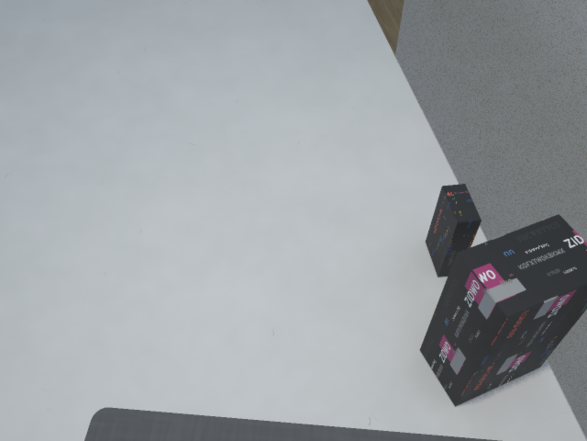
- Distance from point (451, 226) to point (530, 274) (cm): 11 cm
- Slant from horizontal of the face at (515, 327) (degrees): 90°
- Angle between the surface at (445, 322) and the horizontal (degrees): 90°
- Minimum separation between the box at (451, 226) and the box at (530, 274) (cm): 5 cm
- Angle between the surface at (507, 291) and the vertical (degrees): 90°
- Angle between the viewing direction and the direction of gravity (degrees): 40°
